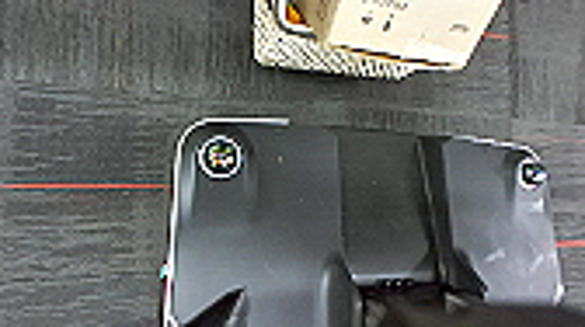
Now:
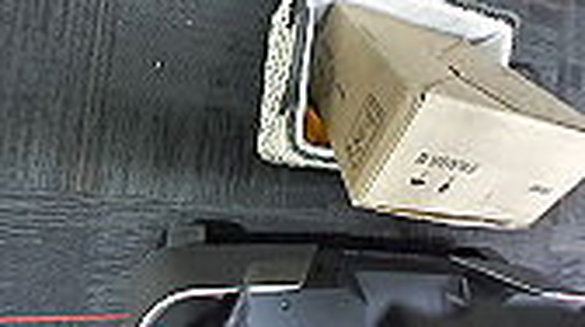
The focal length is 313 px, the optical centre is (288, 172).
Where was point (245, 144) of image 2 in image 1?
[243, 51]
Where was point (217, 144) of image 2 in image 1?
[221, 51]
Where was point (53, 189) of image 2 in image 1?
[98, 87]
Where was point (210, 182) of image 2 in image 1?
[218, 82]
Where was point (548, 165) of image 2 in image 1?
[461, 3]
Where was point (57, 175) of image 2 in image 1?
[99, 76]
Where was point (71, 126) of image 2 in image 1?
[106, 39]
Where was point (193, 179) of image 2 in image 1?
[204, 79]
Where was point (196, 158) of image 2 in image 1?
[206, 63]
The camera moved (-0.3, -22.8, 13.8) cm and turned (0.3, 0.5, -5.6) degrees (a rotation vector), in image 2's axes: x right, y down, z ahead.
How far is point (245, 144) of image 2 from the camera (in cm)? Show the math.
Match in image 1: (243, 51)
Lens distortion: small
Without the rotation = (243, 51) rotated by (-0.3, -0.5, 5.6) degrees = (252, 49)
Shift in y = 49 - 144 = -95 px
Pixels from centre = 49 - 172 = -123 px
Depth = (focal length * move down - pixels from centre * move ahead) / shift = (313 * (-22.8) - (-123) * 13.8) / (-95) = (-7136.4 - (-1697.4)) / (-95) = -5439 / (-95) = 57.3 cm
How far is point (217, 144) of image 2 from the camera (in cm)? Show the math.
Match in image 1: (221, 51)
Lens distortion: small
Without the rotation = (221, 51) rotated by (-0.3, -0.5, 5.6) degrees = (230, 47)
Shift in y = 47 - 144 = -97 px
Pixels from centre = 47 - 172 = -125 px
Depth = (focal length * move down - pixels from centre * move ahead) / shift = (313 * (-22.8) - (-125) * 13.8) / (-97) = (-7136.4 - (-1725)) / (-97) = -5411.4 / (-97) = 55.8 cm
